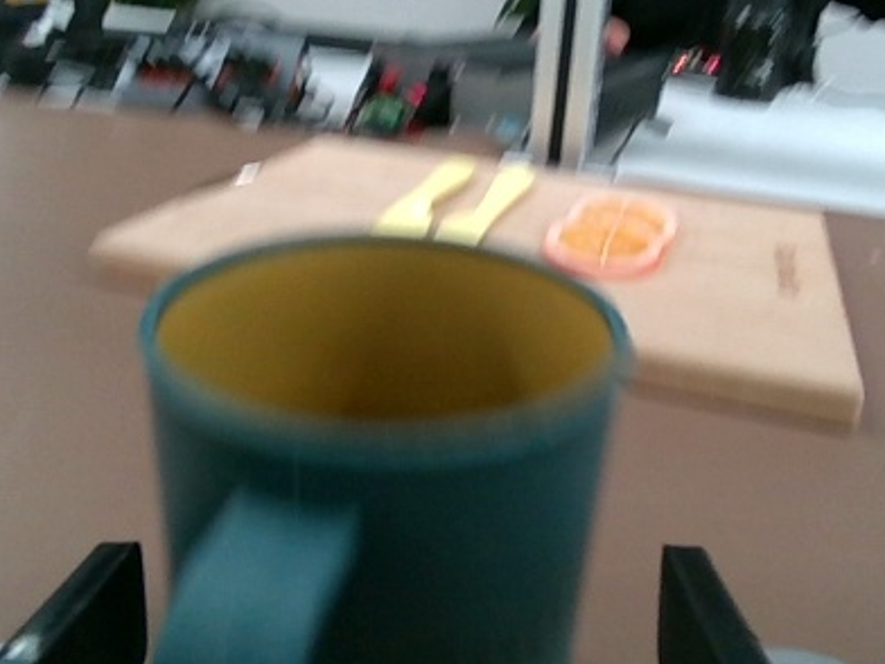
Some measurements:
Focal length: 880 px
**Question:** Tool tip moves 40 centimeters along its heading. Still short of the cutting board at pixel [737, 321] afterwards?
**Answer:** Nope

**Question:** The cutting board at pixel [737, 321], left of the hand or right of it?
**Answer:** My answer: right.

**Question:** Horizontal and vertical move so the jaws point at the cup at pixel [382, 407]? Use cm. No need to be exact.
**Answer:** Slide 1 centimeter left and 3 centimeters up.

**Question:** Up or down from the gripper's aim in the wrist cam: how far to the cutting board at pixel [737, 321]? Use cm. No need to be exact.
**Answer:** Roughly 2 centimeters up.

